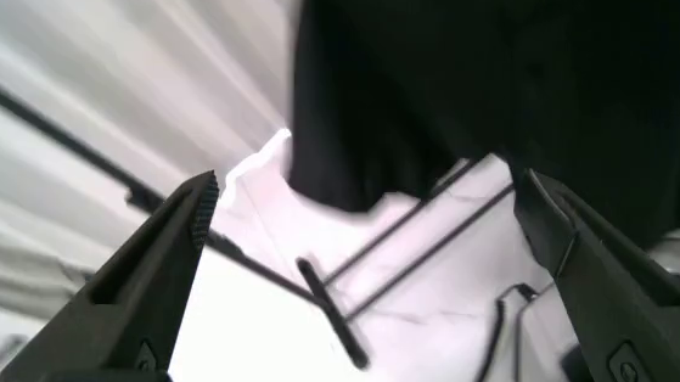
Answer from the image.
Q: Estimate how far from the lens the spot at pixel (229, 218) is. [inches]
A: Estimated at 61.3 in.
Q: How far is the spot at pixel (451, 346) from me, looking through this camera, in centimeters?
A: Roughly 101.7 cm from the viewpoint.
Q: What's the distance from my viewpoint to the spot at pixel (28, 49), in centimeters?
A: 101.9 cm.
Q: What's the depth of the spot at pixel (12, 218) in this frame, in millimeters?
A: 1244 mm or so.
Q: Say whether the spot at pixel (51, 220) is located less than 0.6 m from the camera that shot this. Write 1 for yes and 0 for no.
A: 0
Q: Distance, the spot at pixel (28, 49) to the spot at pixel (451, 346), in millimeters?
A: It comes to 1349 mm.
